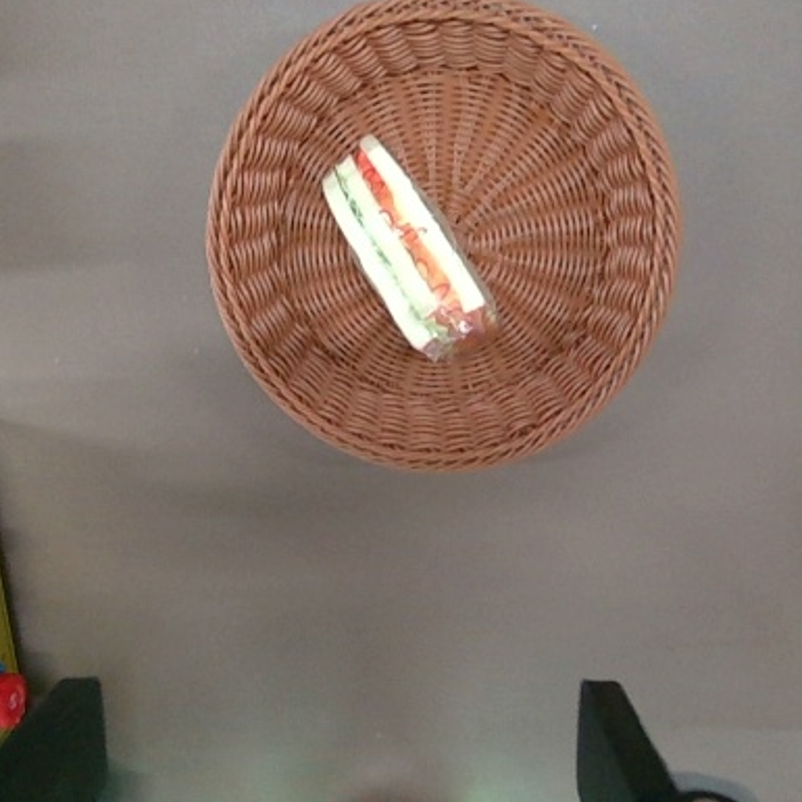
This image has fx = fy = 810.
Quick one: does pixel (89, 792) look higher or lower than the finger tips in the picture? lower
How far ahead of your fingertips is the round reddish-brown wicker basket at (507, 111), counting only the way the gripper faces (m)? 0.386
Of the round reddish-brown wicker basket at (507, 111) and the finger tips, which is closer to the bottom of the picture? the finger tips
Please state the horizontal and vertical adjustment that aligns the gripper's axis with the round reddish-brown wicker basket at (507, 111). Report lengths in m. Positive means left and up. -0.078, 0.196
